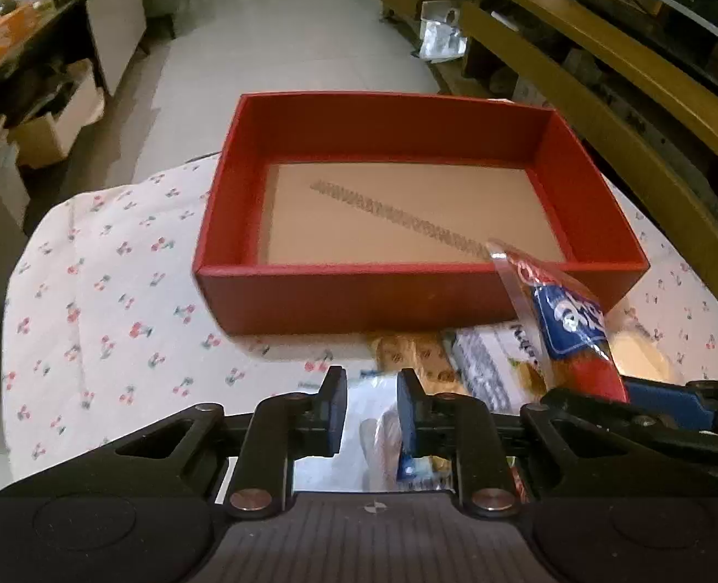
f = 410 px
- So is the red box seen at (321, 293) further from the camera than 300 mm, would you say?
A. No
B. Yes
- A.
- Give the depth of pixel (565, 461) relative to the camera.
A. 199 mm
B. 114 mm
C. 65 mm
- C.
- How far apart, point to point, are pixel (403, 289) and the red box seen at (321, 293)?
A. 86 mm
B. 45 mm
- B.
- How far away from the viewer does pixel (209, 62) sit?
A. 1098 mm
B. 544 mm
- A.
